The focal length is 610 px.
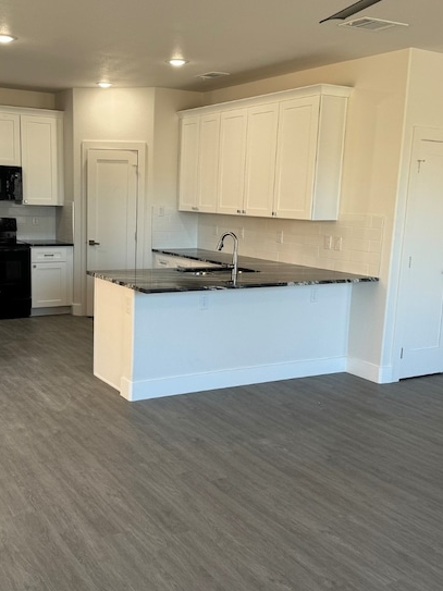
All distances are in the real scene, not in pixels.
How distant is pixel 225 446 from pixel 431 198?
2.92m

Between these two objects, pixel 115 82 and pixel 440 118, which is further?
pixel 115 82

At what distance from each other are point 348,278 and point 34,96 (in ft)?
15.7

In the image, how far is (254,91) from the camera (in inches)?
261

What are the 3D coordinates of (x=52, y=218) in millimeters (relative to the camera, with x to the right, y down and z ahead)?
(-2243, -1027, 7955)

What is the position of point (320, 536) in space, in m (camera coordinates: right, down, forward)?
(0.46, 1.13, 2.91)

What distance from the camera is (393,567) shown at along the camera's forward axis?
2696mm

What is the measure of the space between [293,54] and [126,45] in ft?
4.68

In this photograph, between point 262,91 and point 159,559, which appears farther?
point 262,91

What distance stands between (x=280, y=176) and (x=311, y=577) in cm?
396

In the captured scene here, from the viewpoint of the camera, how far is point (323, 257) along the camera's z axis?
5.88 m

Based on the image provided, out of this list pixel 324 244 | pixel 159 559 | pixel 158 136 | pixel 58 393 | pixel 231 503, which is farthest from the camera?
pixel 158 136

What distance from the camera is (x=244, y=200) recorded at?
633cm

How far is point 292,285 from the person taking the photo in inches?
202

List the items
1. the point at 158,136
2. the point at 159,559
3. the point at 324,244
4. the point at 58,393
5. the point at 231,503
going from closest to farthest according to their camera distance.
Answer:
the point at 159,559
the point at 231,503
the point at 58,393
the point at 324,244
the point at 158,136

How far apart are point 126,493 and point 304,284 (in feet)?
8.23

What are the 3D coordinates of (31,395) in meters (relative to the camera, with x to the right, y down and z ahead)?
(-1.47, 0.77, 4.62)

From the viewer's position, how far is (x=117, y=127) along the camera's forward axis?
728 cm

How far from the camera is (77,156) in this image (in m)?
7.27

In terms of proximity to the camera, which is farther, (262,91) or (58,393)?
(262,91)

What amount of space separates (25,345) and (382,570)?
4.38 meters

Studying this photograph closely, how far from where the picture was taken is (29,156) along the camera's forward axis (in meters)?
7.34

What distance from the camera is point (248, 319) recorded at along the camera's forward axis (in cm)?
517
